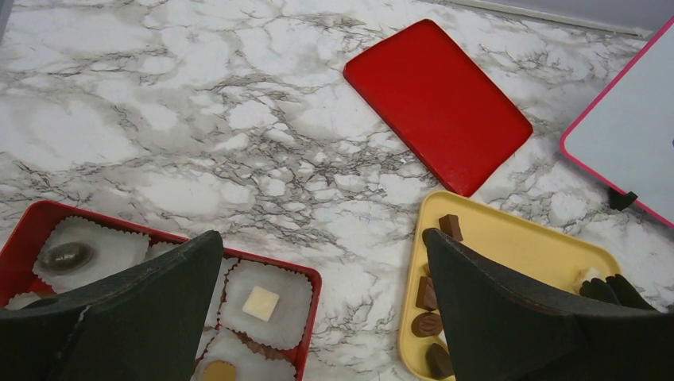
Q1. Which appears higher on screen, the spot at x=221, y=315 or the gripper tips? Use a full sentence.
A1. In the photo, the gripper tips appear higher than the spot at x=221, y=315.

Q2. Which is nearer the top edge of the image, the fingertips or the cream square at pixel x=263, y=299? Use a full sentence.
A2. The fingertips are closer to the top edge than the cream square at pixel x=263, y=299.

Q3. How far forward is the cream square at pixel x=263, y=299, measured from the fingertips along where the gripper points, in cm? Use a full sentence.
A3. Measured along the approach axis, the fingertips are short of the cream square at pixel x=263, y=299 by 5.5 cm.

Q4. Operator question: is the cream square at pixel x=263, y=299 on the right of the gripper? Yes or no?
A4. No

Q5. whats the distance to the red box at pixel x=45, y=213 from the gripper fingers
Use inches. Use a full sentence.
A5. From the fingertips, the distance to the red box at pixel x=45, y=213 comes to 11.0 in.

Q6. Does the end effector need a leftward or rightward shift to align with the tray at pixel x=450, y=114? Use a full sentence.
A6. The lateral correction needed for the tray at pixel x=450, y=114 is to the right.

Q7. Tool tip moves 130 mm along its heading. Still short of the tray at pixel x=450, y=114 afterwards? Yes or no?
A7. Yes

